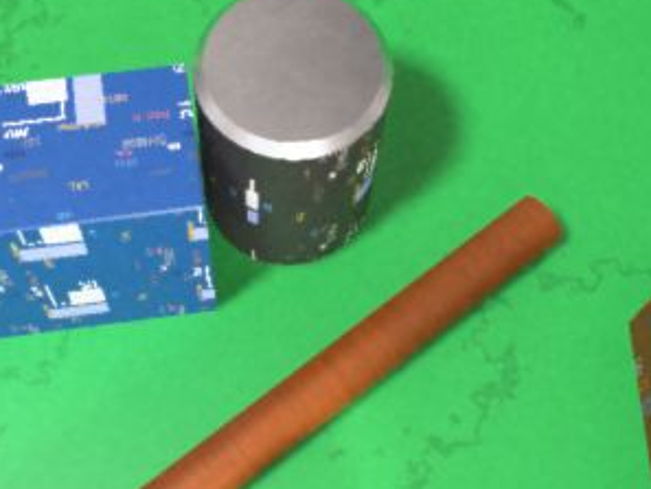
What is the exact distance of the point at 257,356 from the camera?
49.4 cm

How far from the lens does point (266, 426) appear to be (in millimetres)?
456

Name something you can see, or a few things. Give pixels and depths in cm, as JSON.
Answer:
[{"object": "can", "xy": [290, 119], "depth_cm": 41.4}]

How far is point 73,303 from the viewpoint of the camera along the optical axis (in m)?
0.466

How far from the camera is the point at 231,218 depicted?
0.480 m

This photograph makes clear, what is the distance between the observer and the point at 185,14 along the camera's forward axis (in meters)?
0.559

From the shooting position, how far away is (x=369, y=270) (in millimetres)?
512

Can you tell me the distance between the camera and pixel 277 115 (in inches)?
16.32
